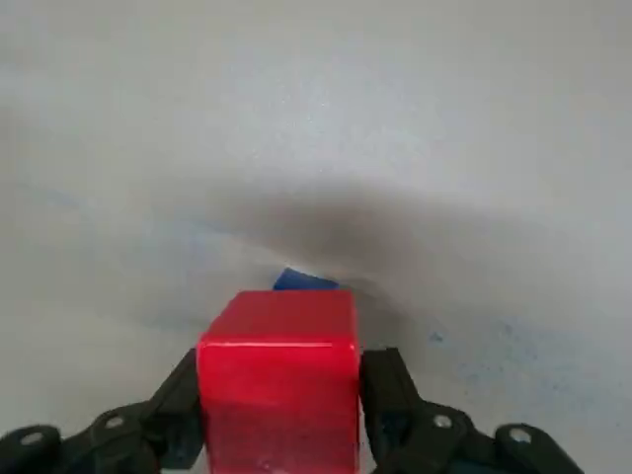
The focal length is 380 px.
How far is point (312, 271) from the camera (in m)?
0.22
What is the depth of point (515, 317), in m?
0.21
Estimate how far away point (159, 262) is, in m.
0.22
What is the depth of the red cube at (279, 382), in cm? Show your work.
Real size: about 4.7 cm
Edges: (198, 382), (357, 382)
Size in the image = 357 - 198 = 159 px
Depth = focal length * real size / size in the image = 380 * 4.7 / 159 = 11.2 cm
